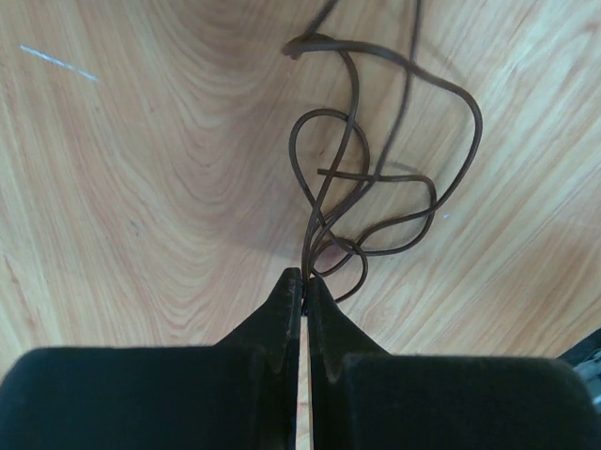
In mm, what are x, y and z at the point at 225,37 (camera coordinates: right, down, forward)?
(-20, -50, 107)

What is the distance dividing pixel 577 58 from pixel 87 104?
137mm

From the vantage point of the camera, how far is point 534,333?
167 millimetres

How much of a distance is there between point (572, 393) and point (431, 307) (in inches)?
5.50

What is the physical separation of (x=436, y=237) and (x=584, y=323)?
3.05 inches

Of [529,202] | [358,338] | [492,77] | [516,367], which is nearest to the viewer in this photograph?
[516,367]

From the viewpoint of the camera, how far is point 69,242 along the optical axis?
0.174 m

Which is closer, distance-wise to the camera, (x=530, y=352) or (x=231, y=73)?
(x=231, y=73)

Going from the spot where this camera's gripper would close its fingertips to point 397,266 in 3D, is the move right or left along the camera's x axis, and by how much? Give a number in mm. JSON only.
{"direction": "right", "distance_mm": 35}

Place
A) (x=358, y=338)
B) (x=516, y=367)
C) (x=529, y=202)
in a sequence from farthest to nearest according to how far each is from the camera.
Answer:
(x=529, y=202)
(x=358, y=338)
(x=516, y=367)

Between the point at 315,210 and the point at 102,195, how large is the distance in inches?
3.15

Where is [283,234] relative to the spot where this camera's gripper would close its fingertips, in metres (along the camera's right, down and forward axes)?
(-0.008, -0.016, 0.002)

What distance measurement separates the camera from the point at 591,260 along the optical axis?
0.451 ft

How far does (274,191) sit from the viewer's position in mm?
139

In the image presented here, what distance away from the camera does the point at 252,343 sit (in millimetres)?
80

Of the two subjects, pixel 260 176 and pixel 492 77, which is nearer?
pixel 492 77

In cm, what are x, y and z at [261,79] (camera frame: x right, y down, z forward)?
(-1.1, -4.1, 11.4)

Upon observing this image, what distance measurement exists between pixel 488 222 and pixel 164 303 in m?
0.145

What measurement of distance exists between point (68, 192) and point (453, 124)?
0.138m

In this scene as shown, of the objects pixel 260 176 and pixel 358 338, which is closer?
pixel 358 338

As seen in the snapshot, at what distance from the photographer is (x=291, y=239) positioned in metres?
0.153

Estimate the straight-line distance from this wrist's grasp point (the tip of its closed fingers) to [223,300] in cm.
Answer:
5.3

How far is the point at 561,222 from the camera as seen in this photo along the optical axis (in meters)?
0.129

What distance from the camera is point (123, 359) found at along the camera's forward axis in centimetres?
3.4

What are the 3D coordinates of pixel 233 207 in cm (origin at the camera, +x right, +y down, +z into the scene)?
(-2.4, -0.6, 14.7)

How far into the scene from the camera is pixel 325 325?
0.091m

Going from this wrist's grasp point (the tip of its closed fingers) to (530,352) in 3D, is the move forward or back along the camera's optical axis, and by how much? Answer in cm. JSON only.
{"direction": "forward", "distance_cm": 2.7}
